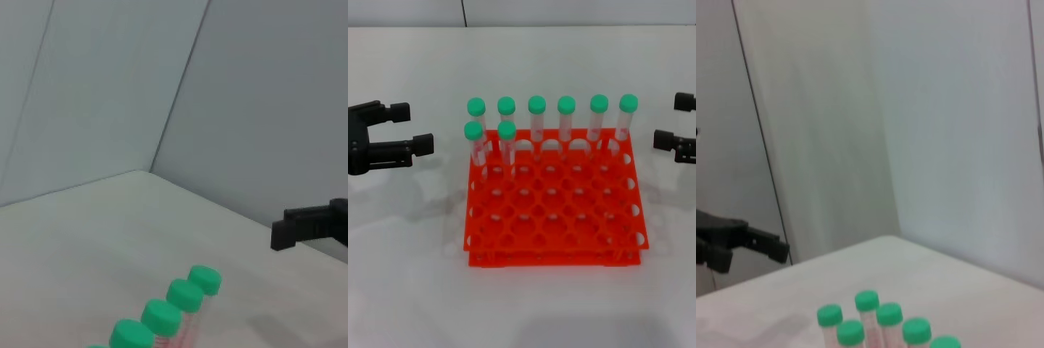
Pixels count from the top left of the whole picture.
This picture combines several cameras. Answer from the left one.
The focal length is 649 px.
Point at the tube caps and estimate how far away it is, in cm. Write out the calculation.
Location: (162, 316)
Endpoints: (144, 309), (179, 327)
Size in the image = √((179 - 144)² + (327 - 309)²) = 39 px
Real size ≈ 2.2 cm
Distance = focal length × real size / size in the image = 649 × 2.2 / 39 = 36.6 cm
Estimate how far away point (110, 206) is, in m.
0.81
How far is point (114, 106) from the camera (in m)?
0.83
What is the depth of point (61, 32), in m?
0.66
